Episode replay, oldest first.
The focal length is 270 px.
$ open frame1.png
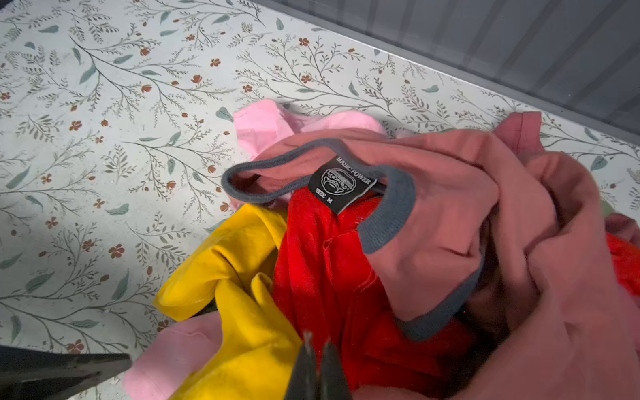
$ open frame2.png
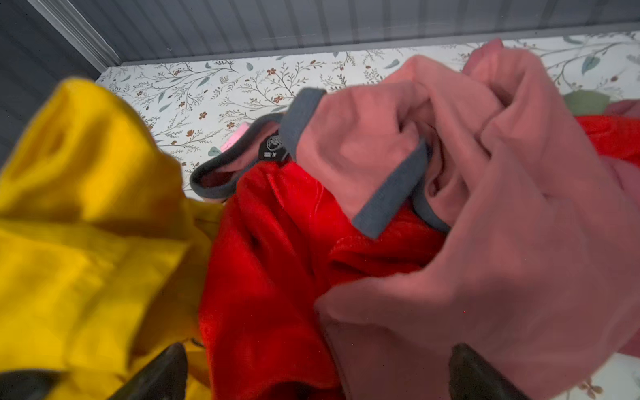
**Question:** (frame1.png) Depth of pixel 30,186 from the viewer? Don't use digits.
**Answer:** Thirty-five centimetres.

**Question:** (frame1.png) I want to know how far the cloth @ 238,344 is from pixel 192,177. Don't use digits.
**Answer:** Twenty-seven centimetres.

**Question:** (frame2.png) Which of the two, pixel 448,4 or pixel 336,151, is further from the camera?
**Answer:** Pixel 448,4.

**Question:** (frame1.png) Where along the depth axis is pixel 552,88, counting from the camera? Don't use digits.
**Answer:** Forty-two centimetres.

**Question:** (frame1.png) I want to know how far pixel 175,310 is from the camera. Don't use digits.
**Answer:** Twenty-one centimetres.

